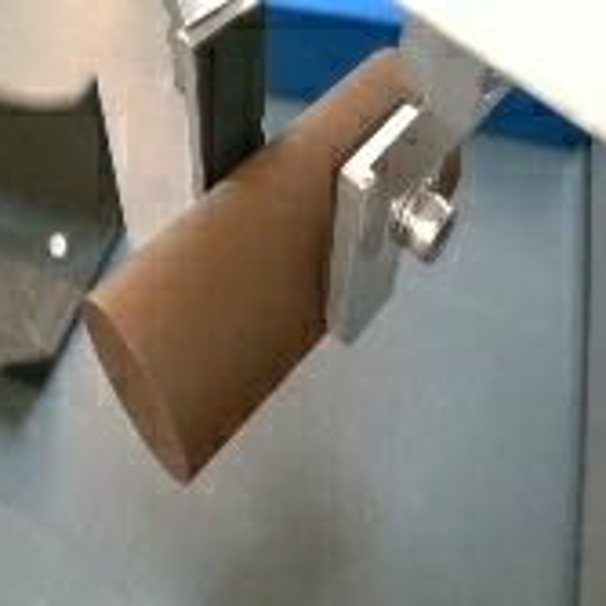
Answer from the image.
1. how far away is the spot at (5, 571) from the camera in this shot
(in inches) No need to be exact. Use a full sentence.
Measured from the camera, the spot at (5, 571) is 9 inches away.
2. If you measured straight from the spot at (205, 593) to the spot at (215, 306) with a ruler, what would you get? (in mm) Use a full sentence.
From the spot at (205, 593) to the spot at (215, 306) it is 141 millimetres.
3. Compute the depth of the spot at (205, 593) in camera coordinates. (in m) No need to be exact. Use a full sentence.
The camera sees the spot at (205, 593) at a depth of 0.23 metres.
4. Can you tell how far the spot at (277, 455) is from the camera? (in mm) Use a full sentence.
The camera sees the spot at (277, 455) at a depth of 259 millimetres.
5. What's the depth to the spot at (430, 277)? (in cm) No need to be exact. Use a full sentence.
Looking through the camera, the spot at (430, 277) is about 32 centimetres away.
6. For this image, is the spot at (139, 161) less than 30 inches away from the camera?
Yes.
